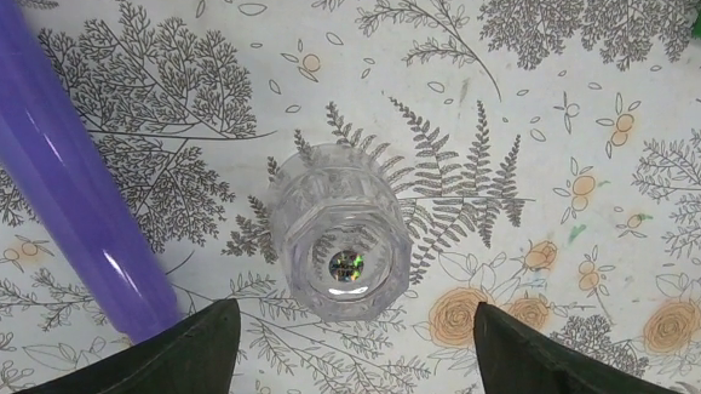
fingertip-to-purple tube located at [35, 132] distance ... 5 inches.
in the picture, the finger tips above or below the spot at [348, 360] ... Above.
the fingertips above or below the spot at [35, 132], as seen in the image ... Below.
